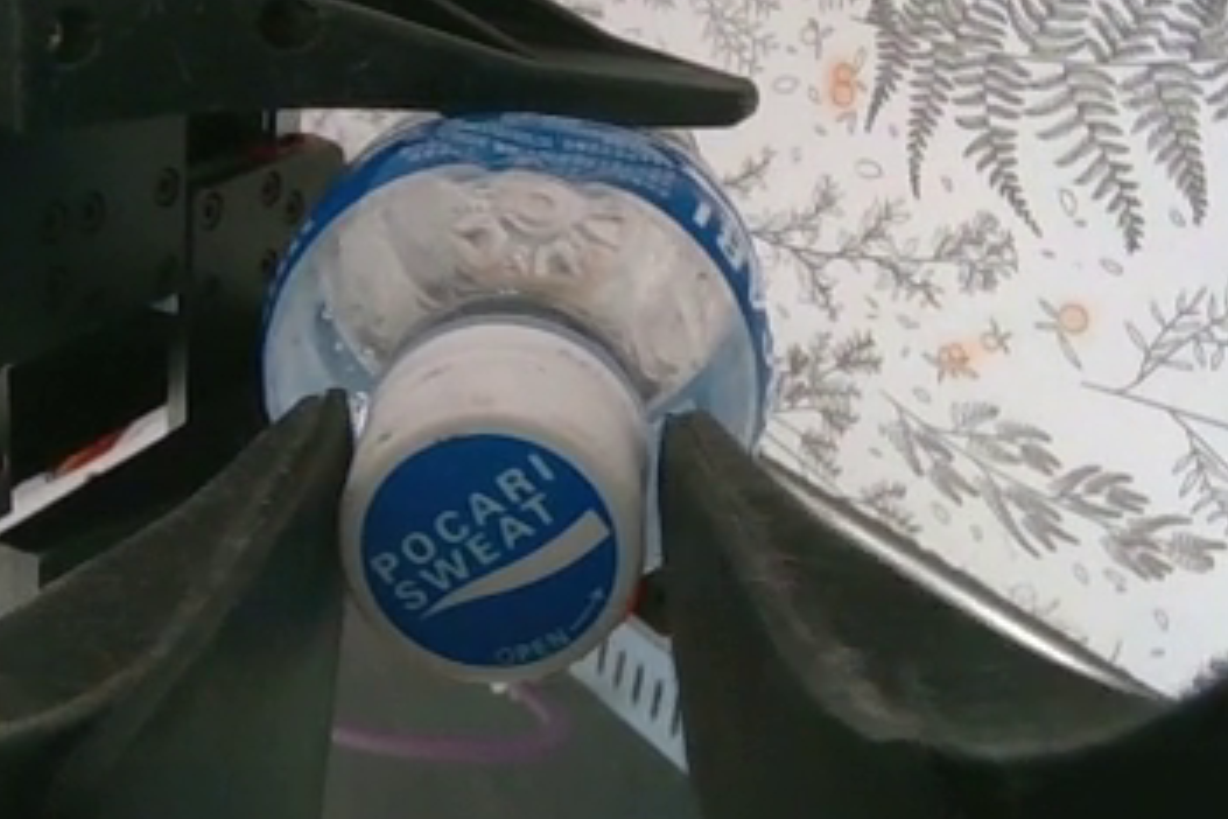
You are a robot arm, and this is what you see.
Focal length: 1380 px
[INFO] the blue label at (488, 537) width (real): 2.4cm.
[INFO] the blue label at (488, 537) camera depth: 12.8cm.
